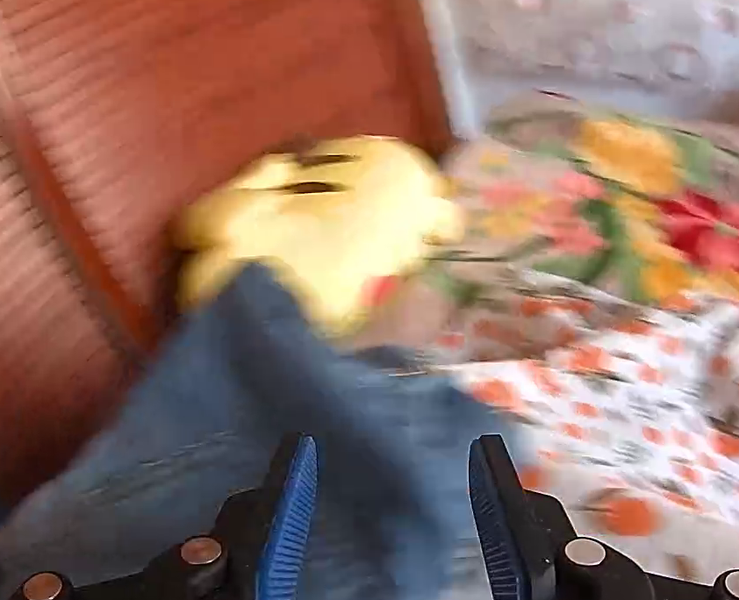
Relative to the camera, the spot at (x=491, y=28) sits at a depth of 1.783 metres.
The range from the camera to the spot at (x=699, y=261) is 0.690 metres.
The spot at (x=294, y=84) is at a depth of 0.835 metres.
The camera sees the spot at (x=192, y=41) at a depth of 0.668 metres.
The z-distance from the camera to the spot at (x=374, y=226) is 0.681 metres.
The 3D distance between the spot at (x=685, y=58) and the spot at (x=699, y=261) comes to 1.192 metres.
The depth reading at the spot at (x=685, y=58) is 1.442 metres.
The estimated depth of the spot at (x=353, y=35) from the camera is 0.929 metres.
